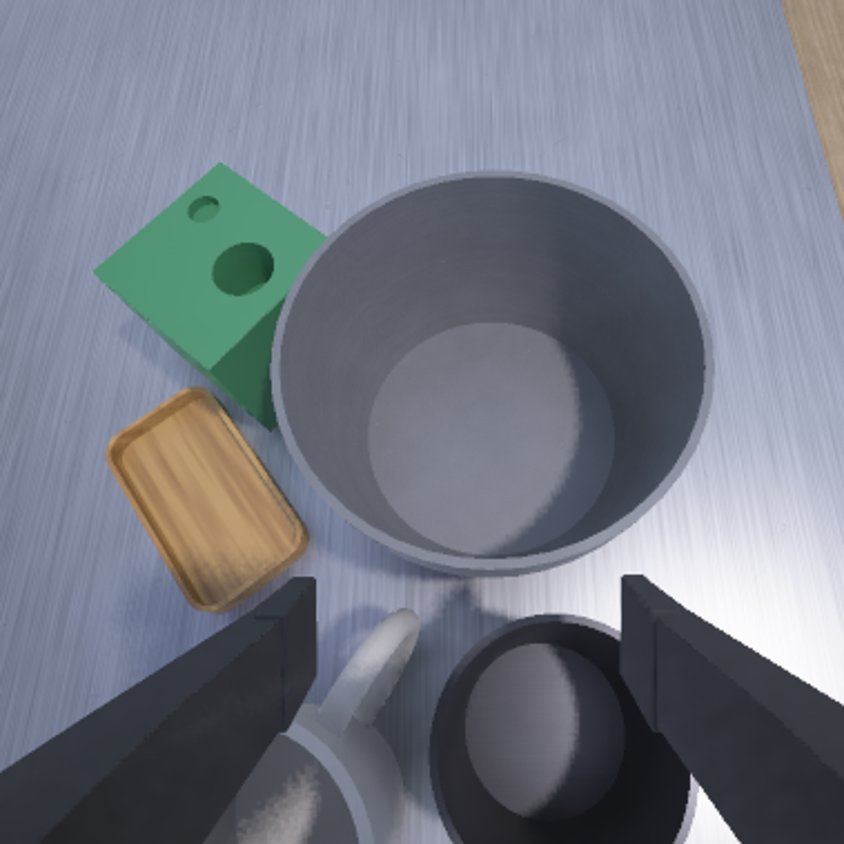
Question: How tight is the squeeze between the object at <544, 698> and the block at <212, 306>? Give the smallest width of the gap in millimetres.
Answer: 146 mm

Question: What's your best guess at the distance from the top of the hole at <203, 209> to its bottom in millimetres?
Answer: 5 mm

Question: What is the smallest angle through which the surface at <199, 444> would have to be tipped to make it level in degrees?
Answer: 0°

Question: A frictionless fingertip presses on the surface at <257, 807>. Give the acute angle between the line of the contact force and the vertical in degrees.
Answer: 0°

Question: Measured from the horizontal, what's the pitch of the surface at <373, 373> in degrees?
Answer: 71°

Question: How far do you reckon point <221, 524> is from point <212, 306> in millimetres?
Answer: 106 mm

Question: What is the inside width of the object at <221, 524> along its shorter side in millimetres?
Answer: 53 mm

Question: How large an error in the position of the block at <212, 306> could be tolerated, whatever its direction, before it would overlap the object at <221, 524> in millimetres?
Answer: 4 mm

